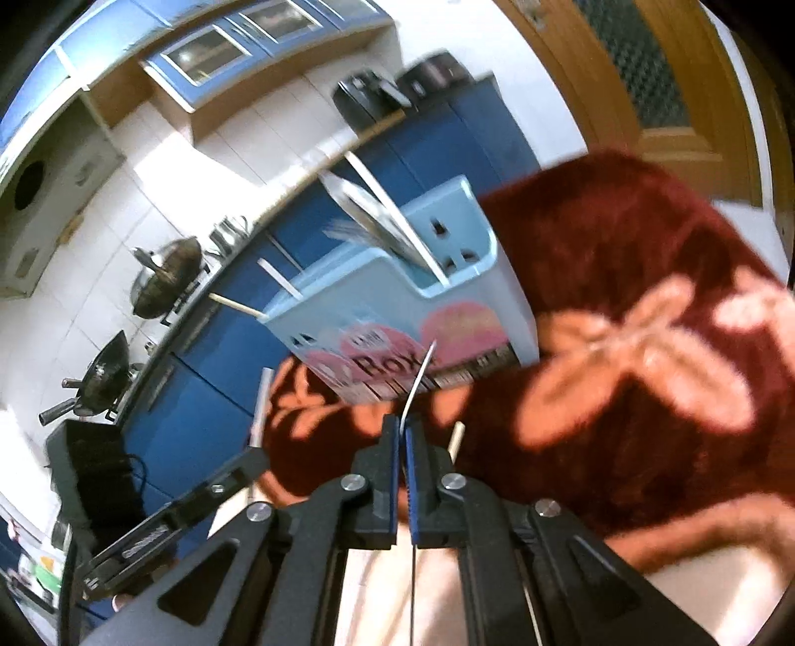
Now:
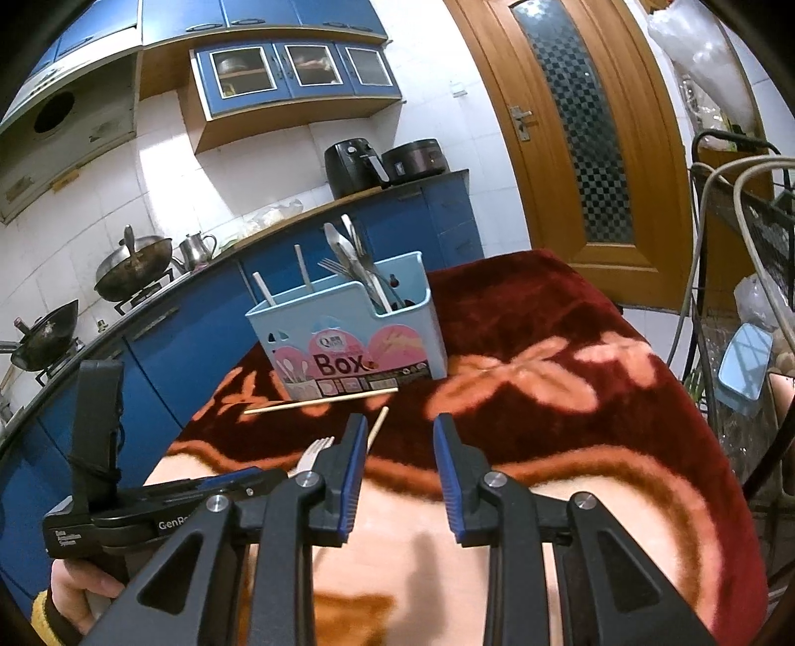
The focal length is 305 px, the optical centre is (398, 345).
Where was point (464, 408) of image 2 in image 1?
[572, 425]
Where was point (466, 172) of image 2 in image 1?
[491, 75]
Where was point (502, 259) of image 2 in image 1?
[569, 164]
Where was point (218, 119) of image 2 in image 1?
[201, 107]
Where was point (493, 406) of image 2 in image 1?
[614, 420]
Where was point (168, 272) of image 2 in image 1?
[203, 268]
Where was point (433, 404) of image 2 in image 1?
[526, 415]
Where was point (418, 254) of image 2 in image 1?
[462, 180]
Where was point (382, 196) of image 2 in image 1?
[407, 121]
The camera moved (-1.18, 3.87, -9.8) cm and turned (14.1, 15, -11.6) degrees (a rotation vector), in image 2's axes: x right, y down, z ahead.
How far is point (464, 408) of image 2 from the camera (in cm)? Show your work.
Match in image 1: (572, 425)
Lens distortion: too large to triangulate
Estimated depth ≈ 23.6 cm
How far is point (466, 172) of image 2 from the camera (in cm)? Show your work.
Match in image 1: (491, 75)
Lens distortion: too large to triangulate
Estimated depth ≈ 139.7 cm
